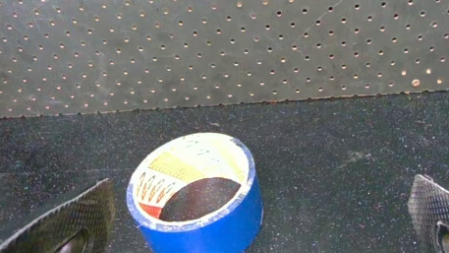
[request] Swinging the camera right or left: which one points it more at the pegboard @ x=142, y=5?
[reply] left
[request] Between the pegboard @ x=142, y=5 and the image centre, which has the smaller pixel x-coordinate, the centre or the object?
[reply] the object
